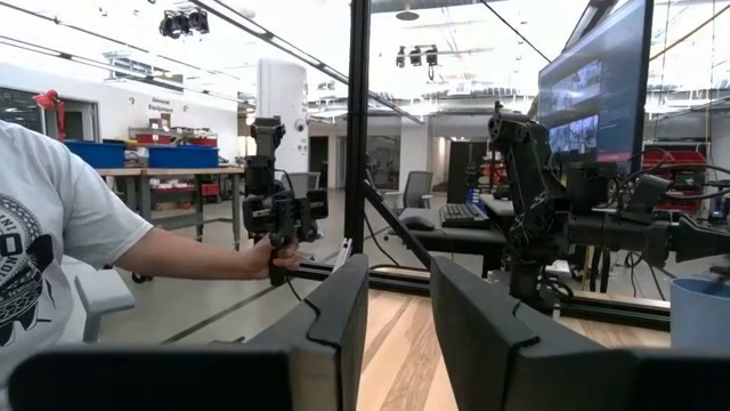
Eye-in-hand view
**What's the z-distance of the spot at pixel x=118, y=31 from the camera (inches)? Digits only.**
180.8

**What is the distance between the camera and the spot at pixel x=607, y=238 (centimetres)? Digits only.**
54.5

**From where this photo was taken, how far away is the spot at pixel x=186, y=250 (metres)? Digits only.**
0.636

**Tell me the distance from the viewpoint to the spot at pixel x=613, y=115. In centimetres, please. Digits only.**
96.0

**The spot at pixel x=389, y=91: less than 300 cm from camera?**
No.

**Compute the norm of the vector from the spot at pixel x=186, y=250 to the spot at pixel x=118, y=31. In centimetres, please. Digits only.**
533.5

